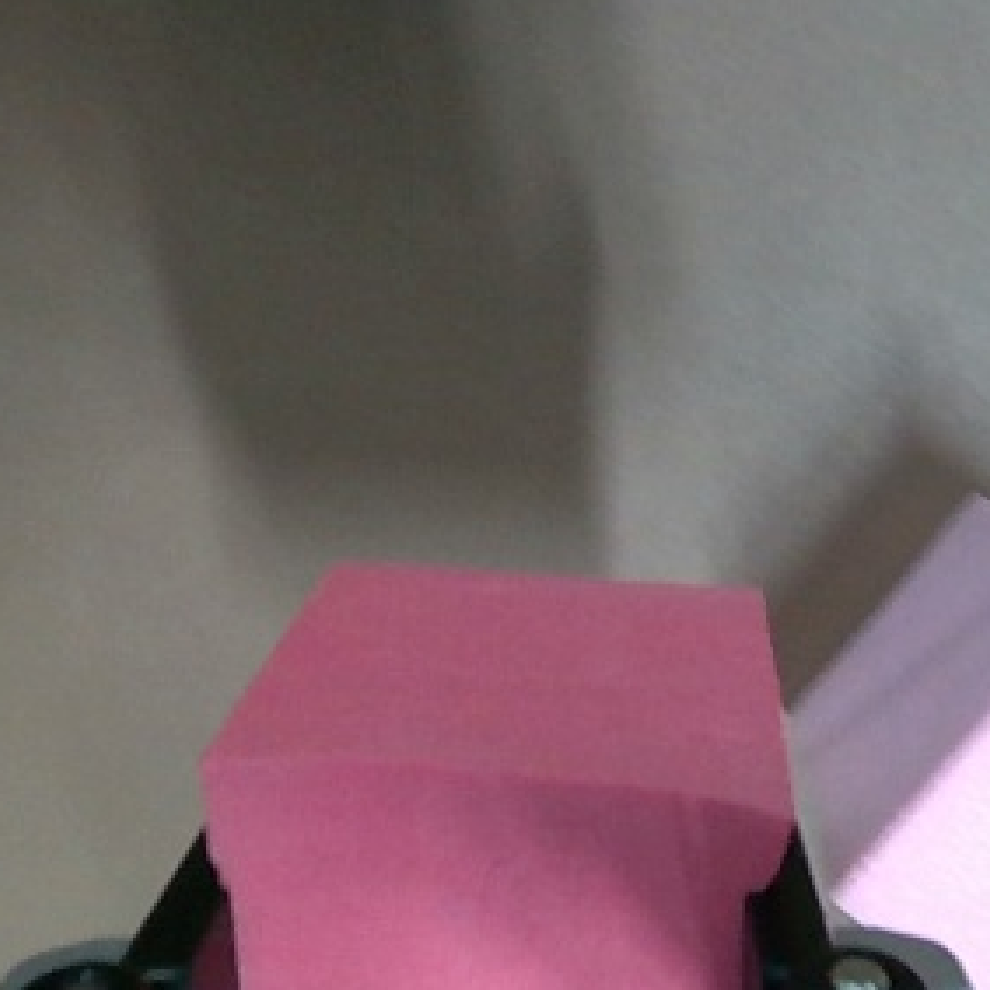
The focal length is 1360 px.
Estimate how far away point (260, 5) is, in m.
0.244
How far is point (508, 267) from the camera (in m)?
0.252
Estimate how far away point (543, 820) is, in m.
0.130
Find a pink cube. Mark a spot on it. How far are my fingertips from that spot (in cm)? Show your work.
Where the fingertips would meet: pixel (503, 851), depth ~ 16.4 cm
Pink cube: pixel (501, 809), depth ~ 13.0 cm
Forward = object depth - fingertip depth = 13.0 - 16.4 = -3.4 cm
Right of the fingertips ~ 0.2 cm
Down from the fingertips ~ -1.7 cm
Straight-line distance = sqrt(forward**2 + right**2 + down**2) = sqrt((-3.4)**2 + 0.2**2 + (-1.7)**2) = 3.8 cm
